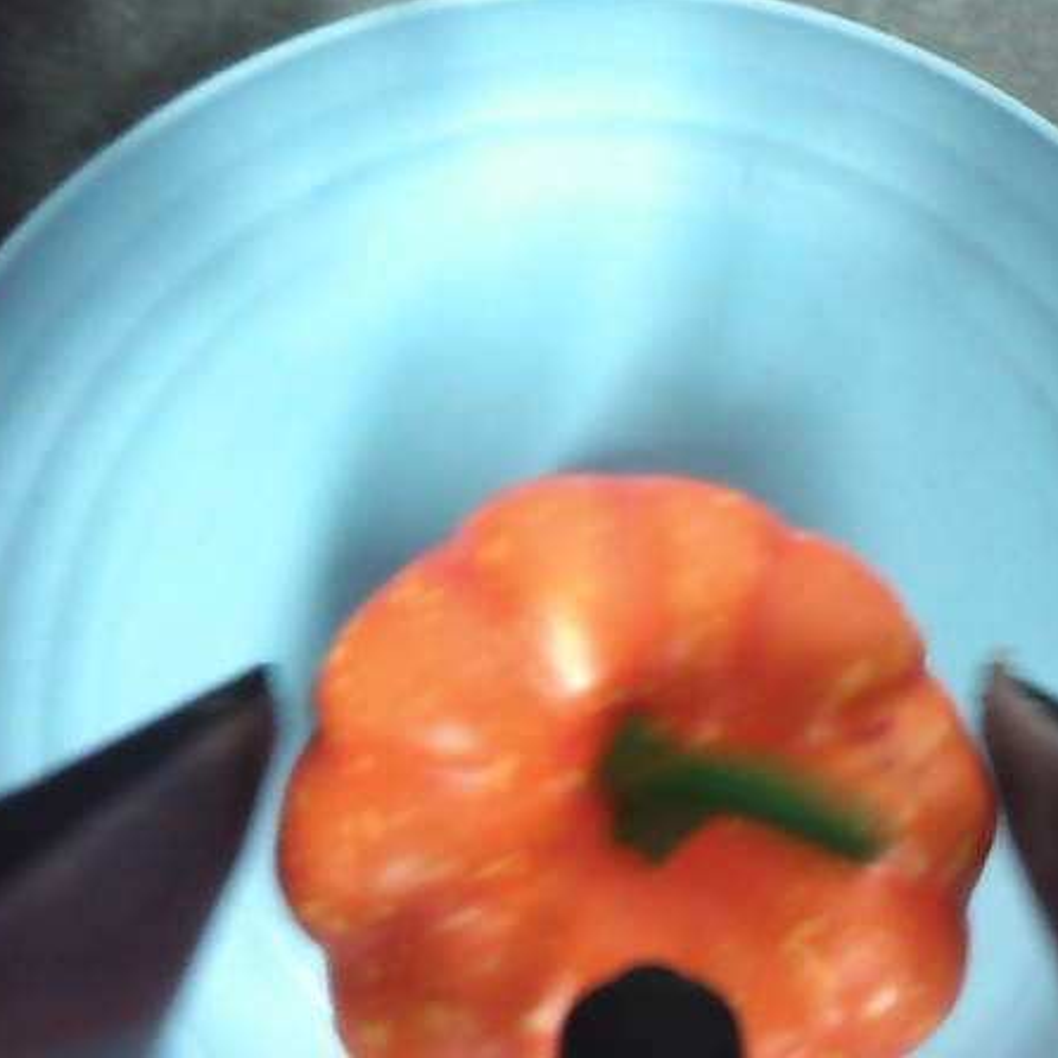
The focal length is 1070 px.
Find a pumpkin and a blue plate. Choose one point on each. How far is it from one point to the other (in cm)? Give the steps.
Pumpkin: pixel (639, 760), depth ≈ 10.2 cm
Blue plate: pixel (570, 205), depth ≈ 16.6 cm
Gap in the image plane ≈ 7.1 cm
Depth gap = 16.6 - 10.2 = 6.4 cm
Distance = sqrt(gap in the image plane^2 + depth gap^2) = sqrt(7.1^2 + 6.4^2) = 9.6 cm
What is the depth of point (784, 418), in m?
0.166
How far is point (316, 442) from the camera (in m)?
0.162
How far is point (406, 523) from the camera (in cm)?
16.2
